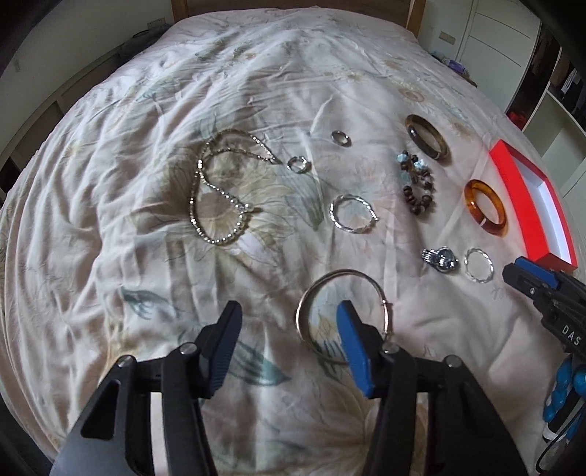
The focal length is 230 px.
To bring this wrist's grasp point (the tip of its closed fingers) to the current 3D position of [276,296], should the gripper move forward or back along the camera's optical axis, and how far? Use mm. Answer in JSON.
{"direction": "forward", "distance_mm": 19}

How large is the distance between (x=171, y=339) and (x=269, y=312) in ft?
0.218

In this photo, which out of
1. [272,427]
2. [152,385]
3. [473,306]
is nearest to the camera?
[152,385]

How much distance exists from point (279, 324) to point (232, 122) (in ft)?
0.672

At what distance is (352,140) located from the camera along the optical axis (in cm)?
22.4

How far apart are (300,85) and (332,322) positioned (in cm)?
31.1

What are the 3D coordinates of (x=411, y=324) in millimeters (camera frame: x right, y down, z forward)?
(87, 56, 137)

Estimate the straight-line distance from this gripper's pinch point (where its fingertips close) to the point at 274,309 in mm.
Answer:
20

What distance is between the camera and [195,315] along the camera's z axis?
0.128 meters

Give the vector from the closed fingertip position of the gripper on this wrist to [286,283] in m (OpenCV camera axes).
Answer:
(-0.003, -0.009, 0.024)

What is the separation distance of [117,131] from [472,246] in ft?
1.493

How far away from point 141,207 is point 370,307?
19.8cm

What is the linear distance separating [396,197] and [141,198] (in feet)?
0.756

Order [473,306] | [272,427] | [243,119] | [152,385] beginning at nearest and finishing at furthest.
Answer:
1. [152,385]
2. [272,427]
3. [473,306]
4. [243,119]

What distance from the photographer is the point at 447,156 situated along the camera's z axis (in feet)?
0.775

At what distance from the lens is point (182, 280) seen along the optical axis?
0.452 ft

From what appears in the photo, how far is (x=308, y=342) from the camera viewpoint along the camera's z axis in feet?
0.461

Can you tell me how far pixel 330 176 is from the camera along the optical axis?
0.199 metres

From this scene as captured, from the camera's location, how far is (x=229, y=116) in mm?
213

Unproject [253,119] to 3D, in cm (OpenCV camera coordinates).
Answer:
(-4.1, -14.2, 22.3)

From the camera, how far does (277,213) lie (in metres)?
0.178

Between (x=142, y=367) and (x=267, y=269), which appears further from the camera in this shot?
(x=267, y=269)

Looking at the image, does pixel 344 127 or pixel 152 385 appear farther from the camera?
pixel 344 127

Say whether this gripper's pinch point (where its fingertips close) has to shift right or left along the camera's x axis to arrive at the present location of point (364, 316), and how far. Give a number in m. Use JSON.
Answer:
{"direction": "right", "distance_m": 0.053}

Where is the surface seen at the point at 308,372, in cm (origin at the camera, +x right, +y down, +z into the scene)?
(1.1, 7.9, 12.4)

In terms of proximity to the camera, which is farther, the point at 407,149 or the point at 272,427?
the point at 407,149

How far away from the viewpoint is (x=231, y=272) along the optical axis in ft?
0.491
